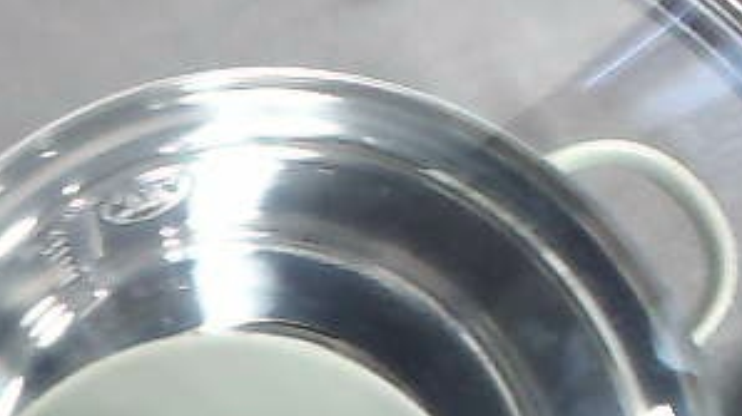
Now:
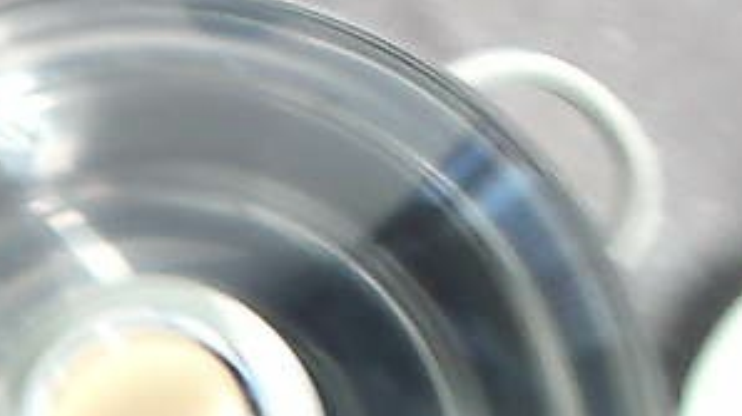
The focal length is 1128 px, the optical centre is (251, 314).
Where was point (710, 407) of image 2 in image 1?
out of view
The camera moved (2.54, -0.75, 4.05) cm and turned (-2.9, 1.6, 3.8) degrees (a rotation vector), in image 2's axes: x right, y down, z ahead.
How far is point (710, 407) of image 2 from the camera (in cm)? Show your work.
Match in image 1: out of view, so can't triangulate
Estimated depth: about 41.5 cm
